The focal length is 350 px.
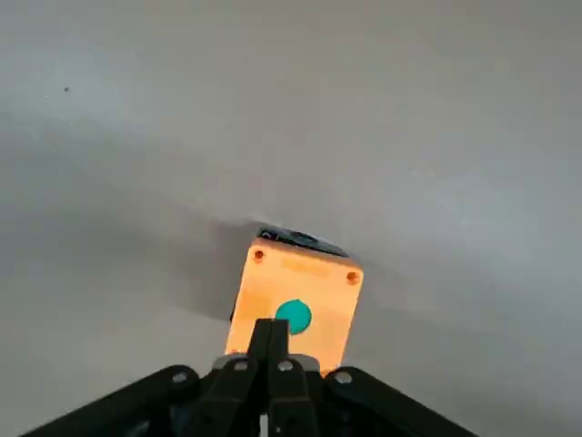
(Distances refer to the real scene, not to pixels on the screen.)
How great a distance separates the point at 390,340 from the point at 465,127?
0.603ft

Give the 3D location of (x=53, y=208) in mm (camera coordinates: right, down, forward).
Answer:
(-187, -12, 273)

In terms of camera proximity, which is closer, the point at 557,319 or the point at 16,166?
the point at 16,166

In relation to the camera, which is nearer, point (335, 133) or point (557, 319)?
point (335, 133)

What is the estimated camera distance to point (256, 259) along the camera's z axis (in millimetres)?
210

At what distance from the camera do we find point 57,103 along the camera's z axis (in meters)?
0.265

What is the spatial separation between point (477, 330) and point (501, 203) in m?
0.109

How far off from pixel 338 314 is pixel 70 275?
0.708 feet

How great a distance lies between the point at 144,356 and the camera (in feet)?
0.945

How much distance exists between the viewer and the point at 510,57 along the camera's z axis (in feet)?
0.902

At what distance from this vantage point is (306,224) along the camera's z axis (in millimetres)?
282

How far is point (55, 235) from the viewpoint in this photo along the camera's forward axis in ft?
0.903

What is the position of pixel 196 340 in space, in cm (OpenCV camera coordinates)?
(-7.8, 9.5, 28.8)

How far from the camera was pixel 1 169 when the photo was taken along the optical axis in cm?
26.9

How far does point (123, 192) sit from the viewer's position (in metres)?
0.274

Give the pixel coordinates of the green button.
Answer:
[292, 316]

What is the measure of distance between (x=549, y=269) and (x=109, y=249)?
1.190 feet
